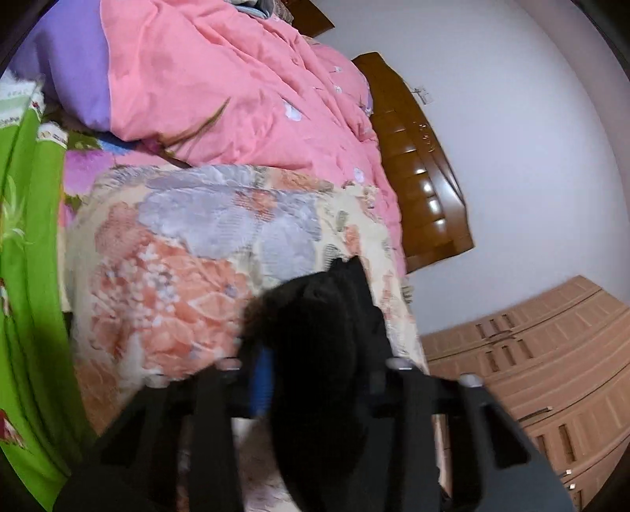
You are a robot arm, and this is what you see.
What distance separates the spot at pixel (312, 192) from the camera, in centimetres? Approximately 21.2cm
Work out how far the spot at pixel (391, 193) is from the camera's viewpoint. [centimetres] Approximately 134.0cm
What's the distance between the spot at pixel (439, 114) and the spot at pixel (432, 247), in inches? Approximately 41.5in
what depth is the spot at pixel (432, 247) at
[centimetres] Approximately 157.3cm
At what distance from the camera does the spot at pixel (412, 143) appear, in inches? Approximately 58.9in
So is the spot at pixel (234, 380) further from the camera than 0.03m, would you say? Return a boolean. True
